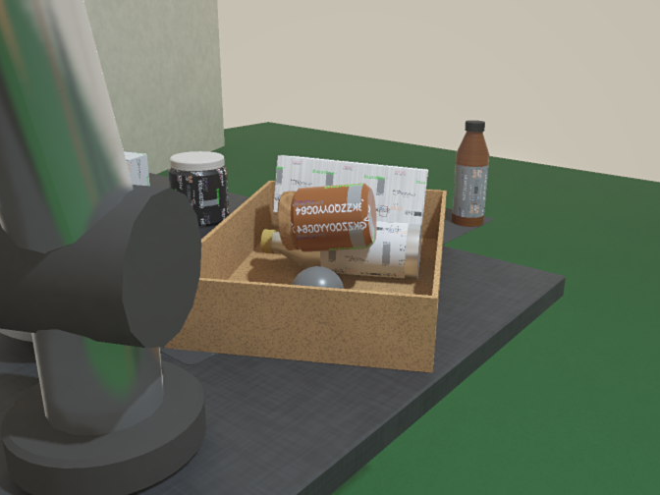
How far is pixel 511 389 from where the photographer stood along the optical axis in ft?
6.869

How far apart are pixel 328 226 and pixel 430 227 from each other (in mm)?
273

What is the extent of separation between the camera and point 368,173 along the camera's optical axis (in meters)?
0.815

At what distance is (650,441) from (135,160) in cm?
158.8

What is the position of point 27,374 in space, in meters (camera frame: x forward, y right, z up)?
(0.601, -0.272, -0.114)

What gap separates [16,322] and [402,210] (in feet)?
1.604

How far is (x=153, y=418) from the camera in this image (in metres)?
0.476

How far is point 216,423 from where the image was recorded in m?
0.529

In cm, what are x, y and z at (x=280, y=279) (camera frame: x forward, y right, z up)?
(80.3, -6.0, -3.9)

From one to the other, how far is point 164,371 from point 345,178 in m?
0.373

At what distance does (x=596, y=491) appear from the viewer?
164.1cm

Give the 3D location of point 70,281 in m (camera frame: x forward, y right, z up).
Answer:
(0.402, -0.156, -0.020)

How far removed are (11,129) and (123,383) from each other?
0.185 m

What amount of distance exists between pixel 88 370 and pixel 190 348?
201mm

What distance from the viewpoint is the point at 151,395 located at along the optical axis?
0.478 metres

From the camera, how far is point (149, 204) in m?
0.416

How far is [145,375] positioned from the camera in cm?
46.7

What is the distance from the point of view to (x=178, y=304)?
18.35 inches
